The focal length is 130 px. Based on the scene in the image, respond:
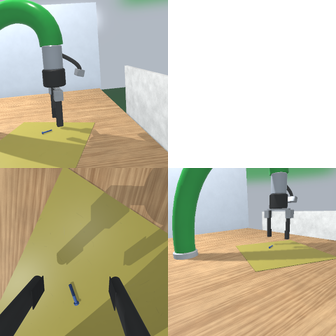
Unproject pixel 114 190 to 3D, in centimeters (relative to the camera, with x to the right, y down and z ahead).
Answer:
(4.0, -8.1, 17.1)

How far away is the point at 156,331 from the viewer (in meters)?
0.232

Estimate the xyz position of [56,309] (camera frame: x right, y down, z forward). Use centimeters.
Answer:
(-4.7, 9.8, 22.3)

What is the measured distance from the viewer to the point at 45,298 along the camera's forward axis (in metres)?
0.217

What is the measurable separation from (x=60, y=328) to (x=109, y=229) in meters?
0.193

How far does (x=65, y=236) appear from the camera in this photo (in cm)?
18.7

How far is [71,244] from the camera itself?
19.0 centimetres

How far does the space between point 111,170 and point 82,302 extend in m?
0.199

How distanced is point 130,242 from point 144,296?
0.315 ft

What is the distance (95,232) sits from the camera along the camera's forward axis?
185 millimetres

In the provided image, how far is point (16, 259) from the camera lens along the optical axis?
0.659ft

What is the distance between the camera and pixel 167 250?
0.190 metres

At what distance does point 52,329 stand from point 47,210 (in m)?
0.204

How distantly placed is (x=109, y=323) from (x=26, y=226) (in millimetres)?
209

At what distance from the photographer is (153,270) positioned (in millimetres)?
199

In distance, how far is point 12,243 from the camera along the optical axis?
194mm

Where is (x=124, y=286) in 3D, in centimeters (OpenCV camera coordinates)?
(6.6, 5.5, 20.8)
